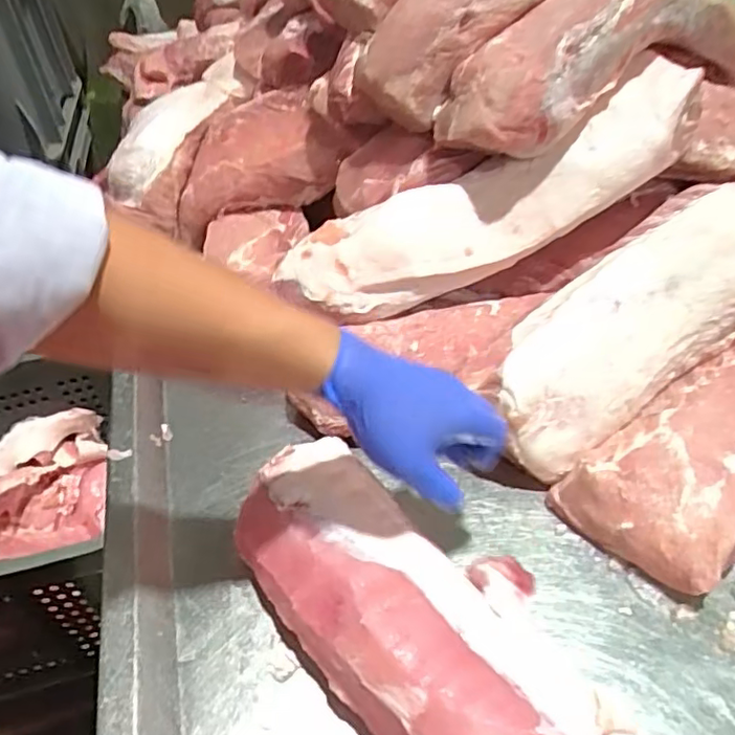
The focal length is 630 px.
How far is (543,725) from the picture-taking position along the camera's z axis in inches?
13.81

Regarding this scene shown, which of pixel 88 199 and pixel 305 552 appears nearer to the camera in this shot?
pixel 88 199

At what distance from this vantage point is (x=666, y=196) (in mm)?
669

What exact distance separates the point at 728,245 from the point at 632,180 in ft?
0.348

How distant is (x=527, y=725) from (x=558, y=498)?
22.0cm

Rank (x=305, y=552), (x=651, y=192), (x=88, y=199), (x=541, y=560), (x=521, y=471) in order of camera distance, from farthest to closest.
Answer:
(x=651, y=192) → (x=521, y=471) → (x=541, y=560) → (x=305, y=552) → (x=88, y=199)

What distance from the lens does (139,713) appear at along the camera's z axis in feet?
1.380

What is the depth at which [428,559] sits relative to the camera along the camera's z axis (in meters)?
0.436

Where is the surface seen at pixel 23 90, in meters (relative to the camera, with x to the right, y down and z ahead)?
(-0.380, -0.306, 0.696)

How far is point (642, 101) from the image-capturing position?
612 mm

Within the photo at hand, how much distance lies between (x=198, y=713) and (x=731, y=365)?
543mm

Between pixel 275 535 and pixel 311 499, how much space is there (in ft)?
0.123

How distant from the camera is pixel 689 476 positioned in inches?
19.89

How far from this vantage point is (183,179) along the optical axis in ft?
2.763

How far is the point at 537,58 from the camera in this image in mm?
577

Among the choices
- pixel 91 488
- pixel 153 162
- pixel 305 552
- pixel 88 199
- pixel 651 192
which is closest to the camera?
pixel 88 199

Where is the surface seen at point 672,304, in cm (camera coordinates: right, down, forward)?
(27.7, -5.7, 57.1)

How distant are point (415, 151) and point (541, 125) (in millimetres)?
155

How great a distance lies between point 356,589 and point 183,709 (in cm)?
15.3

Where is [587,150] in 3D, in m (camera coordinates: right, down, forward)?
(0.215, -0.212, 0.614)

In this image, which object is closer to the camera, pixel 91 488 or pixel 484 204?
pixel 484 204

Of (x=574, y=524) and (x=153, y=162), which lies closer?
(x=574, y=524)

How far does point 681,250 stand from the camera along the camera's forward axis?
58.4 cm
